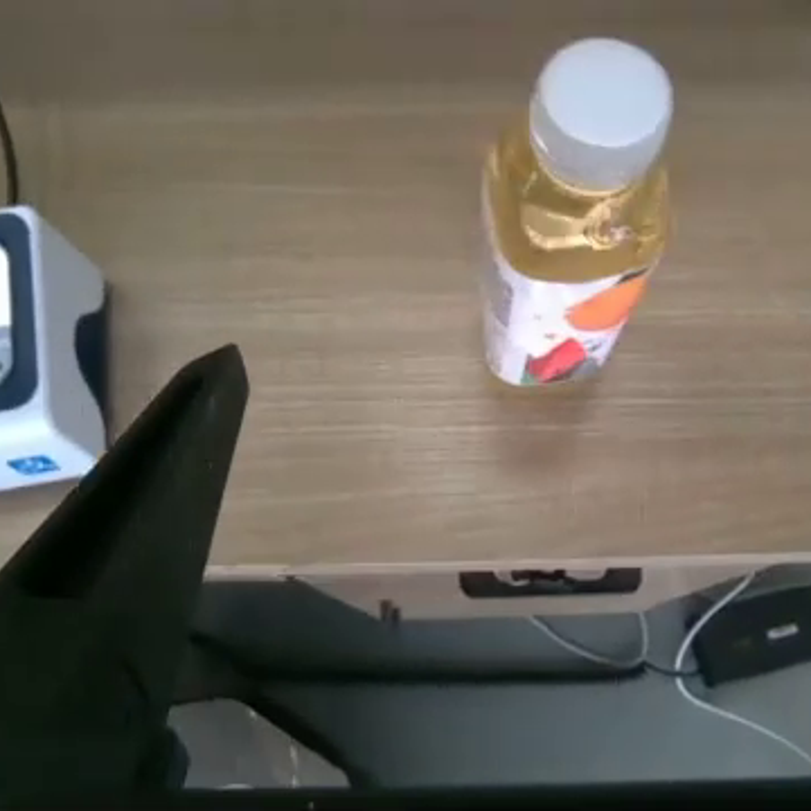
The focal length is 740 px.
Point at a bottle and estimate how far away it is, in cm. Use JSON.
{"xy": [573, 190], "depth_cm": 22.6}
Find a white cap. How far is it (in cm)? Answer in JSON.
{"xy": [602, 88], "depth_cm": 20.6}
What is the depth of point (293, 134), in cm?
42.3
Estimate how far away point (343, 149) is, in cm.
41.9
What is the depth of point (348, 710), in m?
0.986
